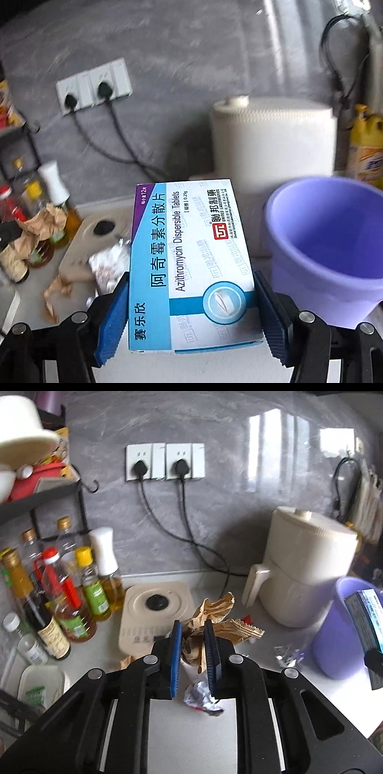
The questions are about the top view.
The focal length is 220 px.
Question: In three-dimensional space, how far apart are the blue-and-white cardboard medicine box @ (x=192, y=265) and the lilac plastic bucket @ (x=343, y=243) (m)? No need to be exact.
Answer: Just about 0.30 meters.

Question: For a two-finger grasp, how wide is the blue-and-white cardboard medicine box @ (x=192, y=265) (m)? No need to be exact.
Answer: Somewhere near 0.06 meters.

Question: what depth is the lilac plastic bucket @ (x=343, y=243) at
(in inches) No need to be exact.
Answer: Somewhere near 11 inches.

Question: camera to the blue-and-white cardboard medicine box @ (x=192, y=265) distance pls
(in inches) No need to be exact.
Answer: It's roughly 4 inches from the lens.

